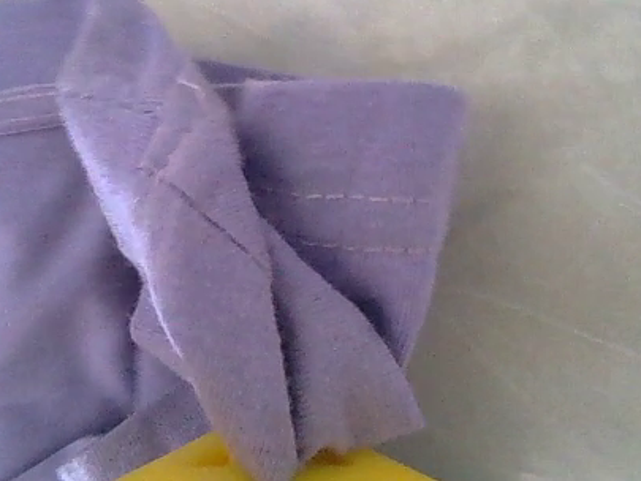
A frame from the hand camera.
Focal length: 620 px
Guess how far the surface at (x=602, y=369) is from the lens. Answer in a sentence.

Seen from the camera, the surface at (x=602, y=369) lies at a depth of 11.0 centimetres.

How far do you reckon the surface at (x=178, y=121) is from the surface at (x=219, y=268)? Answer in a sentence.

A string stretched from the surface at (x=178, y=121) to the surface at (x=219, y=268) would measure 2.2 centimetres.

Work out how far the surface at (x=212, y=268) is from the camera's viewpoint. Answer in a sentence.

The camera is separated from the surface at (x=212, y=268) by 8.1 centimetres.

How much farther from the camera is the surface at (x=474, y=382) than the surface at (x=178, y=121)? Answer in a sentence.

With the surface at (x=178, y=121) set to zero depth, the surface at (x=474, y=382) sits at 3.5 centimetres.

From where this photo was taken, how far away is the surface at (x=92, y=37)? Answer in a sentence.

Along the camera's viewing axis, the surface at (x=92, y=37) is 8.9 centimetres out.

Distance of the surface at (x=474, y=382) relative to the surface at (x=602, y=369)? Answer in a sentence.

Taking depth into account, the surface at (x=602, y=369) and the surface at (x=474, y=382) are 2.2 centimetres apart.

